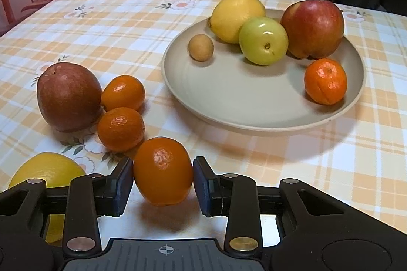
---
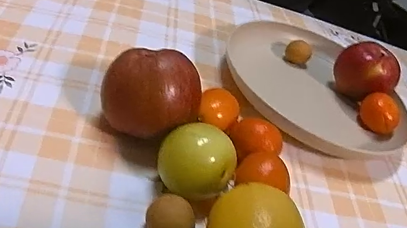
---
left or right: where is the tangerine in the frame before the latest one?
Left
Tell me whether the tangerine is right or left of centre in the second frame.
Right
